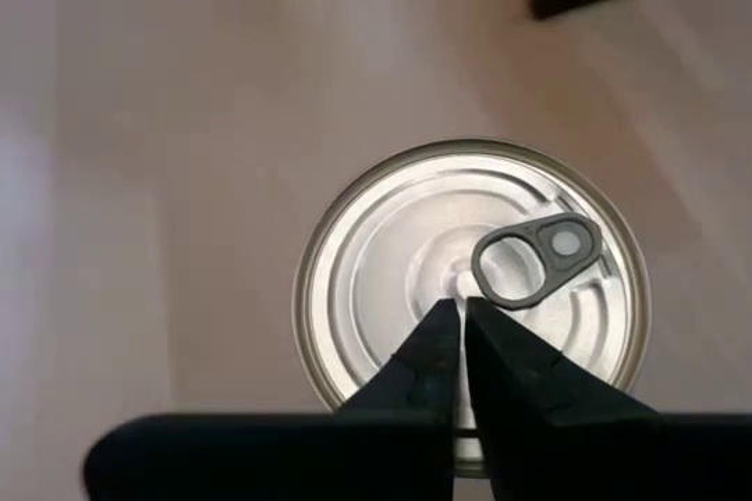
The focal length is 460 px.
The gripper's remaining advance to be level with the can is 6 centimeters.
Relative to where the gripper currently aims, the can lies 0 centimeters to the right and 2 centimeters up.
